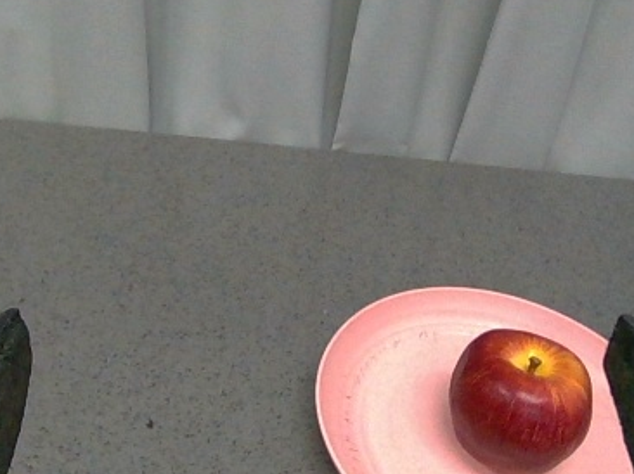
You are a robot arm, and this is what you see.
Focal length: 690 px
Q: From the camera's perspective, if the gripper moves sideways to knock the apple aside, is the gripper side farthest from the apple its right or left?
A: left
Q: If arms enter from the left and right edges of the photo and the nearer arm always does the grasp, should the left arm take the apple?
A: no
